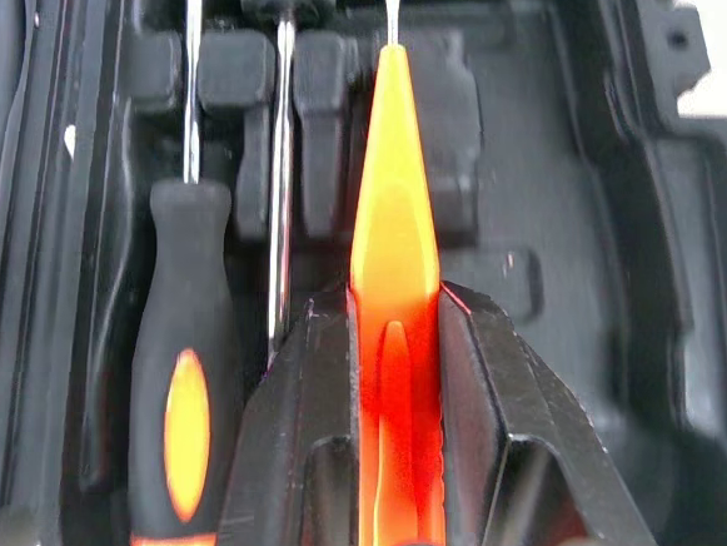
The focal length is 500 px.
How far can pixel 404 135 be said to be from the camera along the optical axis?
9.6 cm

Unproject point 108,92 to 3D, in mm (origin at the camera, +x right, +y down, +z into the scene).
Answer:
(-60, -42, 114)

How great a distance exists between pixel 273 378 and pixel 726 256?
0.096 metres

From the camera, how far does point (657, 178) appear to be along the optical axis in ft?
0.357

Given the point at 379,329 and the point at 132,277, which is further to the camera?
the point at 132,277

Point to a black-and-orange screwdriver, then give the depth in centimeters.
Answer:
(178, 397), 9.7 centimeters

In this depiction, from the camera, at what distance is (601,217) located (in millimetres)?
122

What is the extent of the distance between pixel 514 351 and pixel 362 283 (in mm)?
30

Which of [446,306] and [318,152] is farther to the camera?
[318,152]

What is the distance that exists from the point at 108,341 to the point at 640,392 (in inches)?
4.56

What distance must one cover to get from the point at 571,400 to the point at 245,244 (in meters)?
0.077

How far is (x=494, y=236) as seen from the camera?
0.402 ft

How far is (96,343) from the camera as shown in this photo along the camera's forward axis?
4.03 inches

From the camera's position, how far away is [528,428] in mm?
61

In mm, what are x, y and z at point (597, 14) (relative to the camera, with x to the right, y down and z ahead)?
(57, -63, 120)

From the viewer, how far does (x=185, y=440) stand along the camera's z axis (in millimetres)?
95

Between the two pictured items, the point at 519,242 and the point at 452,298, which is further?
the point at 519,242

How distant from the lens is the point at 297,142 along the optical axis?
0.385 feet
